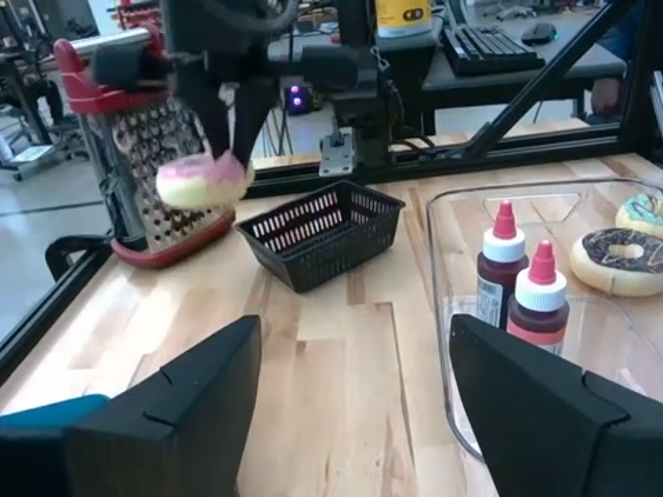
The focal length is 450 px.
Say which is nearer to the lens: the red-handled grater or the donut.
Answer:
the donut
The donut, length end to end? Roughly is fine.
Answer:
about 68 millimeters
What is the distance between the donut located at (200,181) and the red-handled grater located at (136,153), measured point to point? Roughly is fine.
Answer:
about 212 millimeters
